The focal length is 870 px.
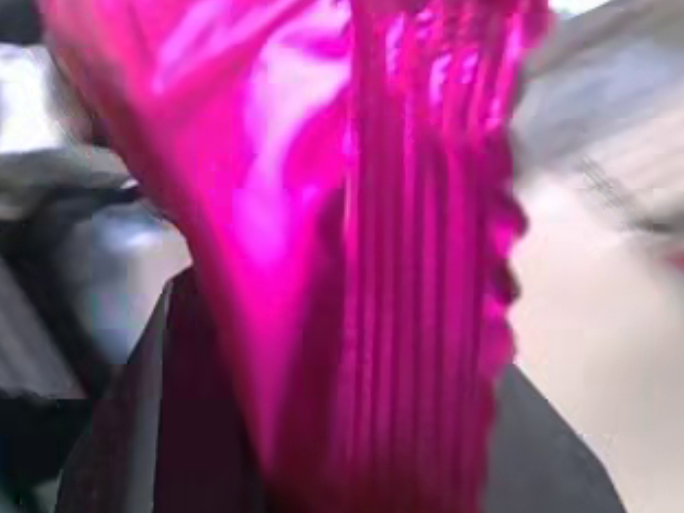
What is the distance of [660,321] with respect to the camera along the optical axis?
0.390 metres

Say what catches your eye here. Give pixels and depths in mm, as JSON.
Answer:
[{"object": "foil", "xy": [343, 248], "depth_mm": 58}]

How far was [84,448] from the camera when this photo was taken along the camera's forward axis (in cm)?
6.4

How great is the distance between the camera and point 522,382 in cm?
7.3

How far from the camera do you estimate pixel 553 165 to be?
0.518 metres

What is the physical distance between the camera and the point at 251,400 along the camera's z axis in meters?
0.063

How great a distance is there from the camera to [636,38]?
598mm

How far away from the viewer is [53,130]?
1.104 ft
